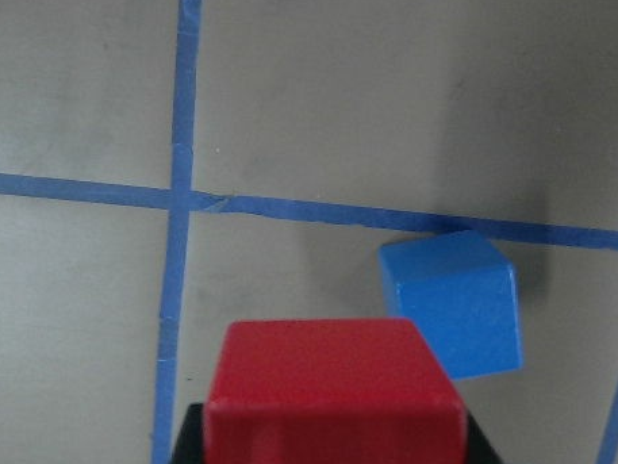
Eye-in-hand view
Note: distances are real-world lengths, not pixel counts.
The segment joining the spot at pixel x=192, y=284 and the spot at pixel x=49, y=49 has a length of 12.8 centimeters.
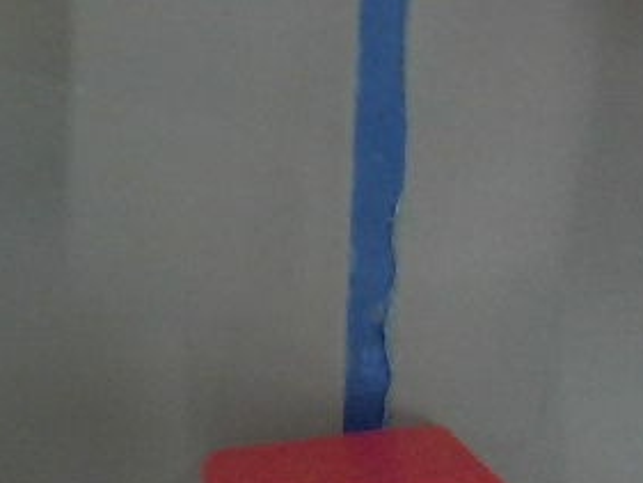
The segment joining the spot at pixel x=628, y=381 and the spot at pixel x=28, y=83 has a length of 12.8 centimeters.
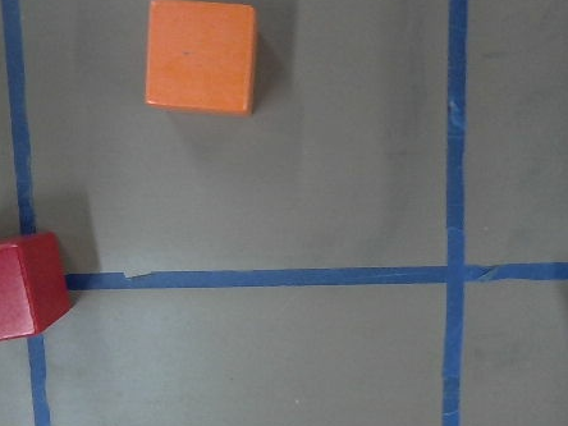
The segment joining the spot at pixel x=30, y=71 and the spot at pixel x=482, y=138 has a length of 25.3 centimeters.
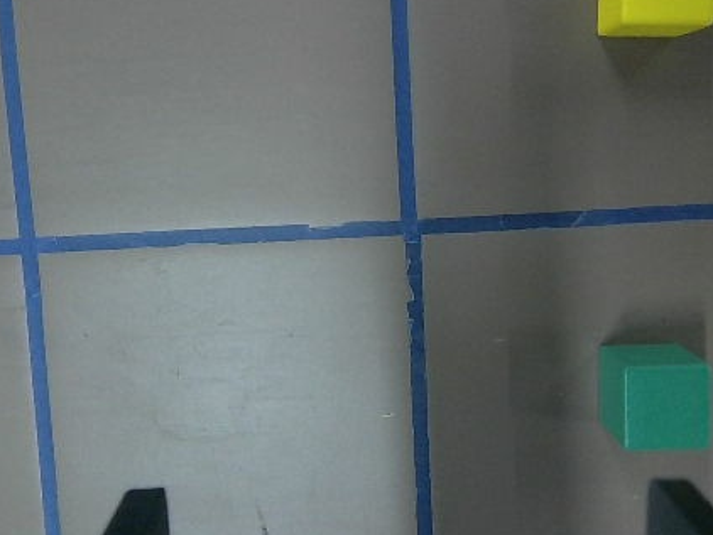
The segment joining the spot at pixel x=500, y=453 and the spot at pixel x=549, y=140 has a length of 19.8 centimeters.
